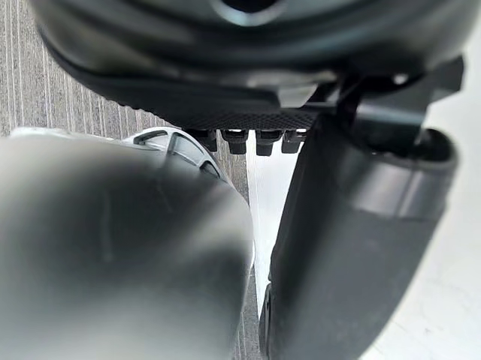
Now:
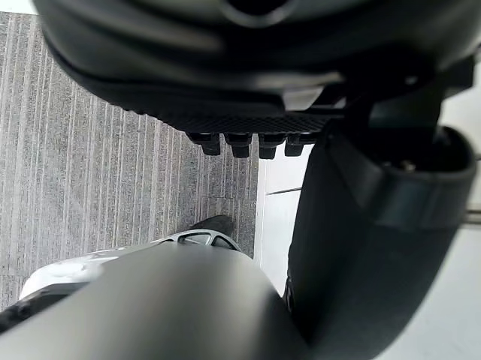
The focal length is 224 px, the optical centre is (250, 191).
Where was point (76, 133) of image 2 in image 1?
[53, 111]
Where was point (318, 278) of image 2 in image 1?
on the gripper
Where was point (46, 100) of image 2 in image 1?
[18, 80]
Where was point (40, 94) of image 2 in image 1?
[11, 75]
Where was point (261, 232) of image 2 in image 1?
[255, 187]
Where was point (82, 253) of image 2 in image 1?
hidden
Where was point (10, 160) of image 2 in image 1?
out of view
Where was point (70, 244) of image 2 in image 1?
hidden
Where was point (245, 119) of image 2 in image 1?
on the gripper
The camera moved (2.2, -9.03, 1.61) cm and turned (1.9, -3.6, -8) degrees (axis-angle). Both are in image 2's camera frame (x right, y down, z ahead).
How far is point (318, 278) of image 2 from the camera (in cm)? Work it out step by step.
Match in image 1: it moves with the camera, so can't triangulate
Depth by eye ~ 6.3 cm
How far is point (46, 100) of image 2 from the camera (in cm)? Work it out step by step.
Match in image 1: (18, 80)
Lens distortion: too large to triangulate
Depth by eye ~ 52.3 cm
